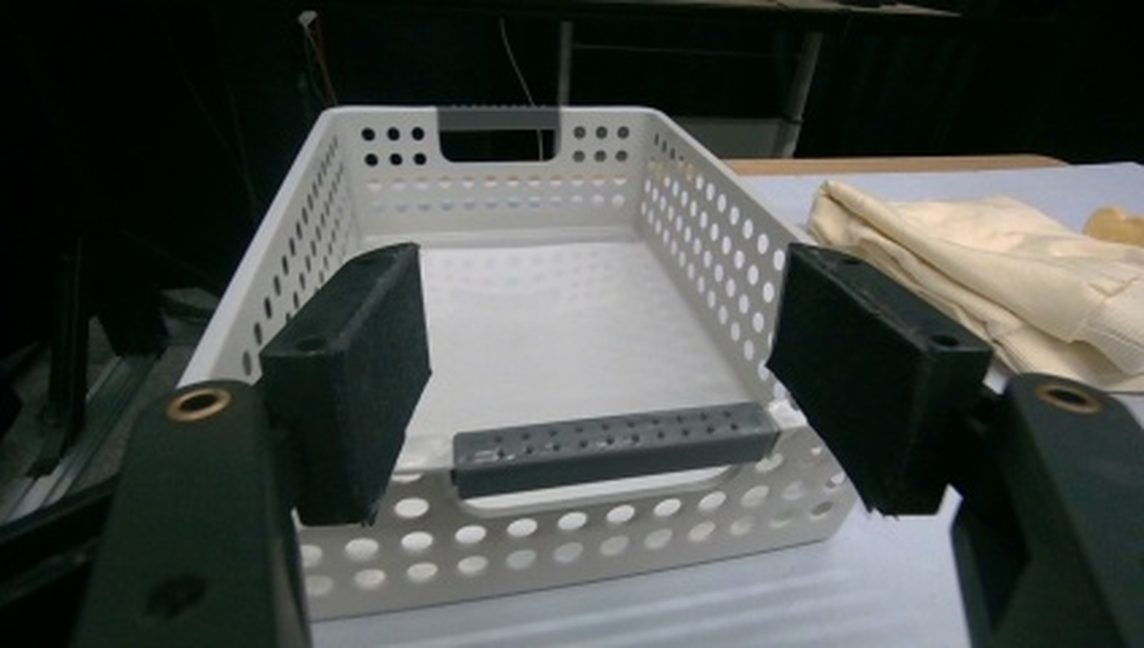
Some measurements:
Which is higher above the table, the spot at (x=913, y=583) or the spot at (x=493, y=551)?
the spot at (x=493, y=551)

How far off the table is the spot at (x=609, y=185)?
roughly 4 centimeters

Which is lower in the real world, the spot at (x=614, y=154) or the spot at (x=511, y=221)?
the spot at (x=511, y=221)

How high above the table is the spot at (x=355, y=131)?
roughly 8 centimeters

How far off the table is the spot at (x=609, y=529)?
roughly 3 centimeters

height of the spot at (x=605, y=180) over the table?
roughly 5 centimeters

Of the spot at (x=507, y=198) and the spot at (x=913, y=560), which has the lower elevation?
the spot at (x=913, y=560)

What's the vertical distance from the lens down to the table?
roughly 17 centimeters

